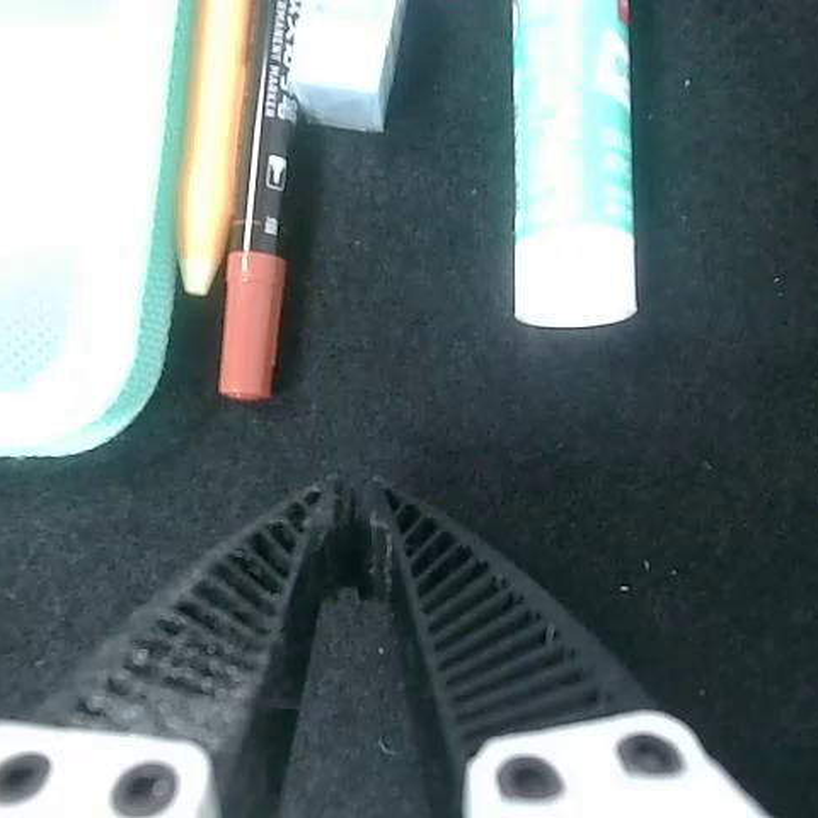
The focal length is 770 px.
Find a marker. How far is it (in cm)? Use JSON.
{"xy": [253, 307], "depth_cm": 14.6}
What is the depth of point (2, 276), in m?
0.154
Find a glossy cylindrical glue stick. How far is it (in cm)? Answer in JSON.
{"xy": [573, 172], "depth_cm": 13.3}
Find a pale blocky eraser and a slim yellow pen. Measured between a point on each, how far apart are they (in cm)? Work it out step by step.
Pale blocky eraser: pixel (345, 60), depth ≈ 14.3 cm
Slim yellow pen: pixel (210, 154), depth ≈ 14.4 cm
Offset in the image plane ≈ 3.0 cm
Depth offset = 14.4 - 14.3 = 0.1 cm
Straight-line distance = sqrt(offset in the image plane^2 + depth offset^2) = sqrt(3.0^2 + 0.1^2) = 3.0 cm
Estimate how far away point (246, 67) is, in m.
0.147
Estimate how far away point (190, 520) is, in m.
0.155
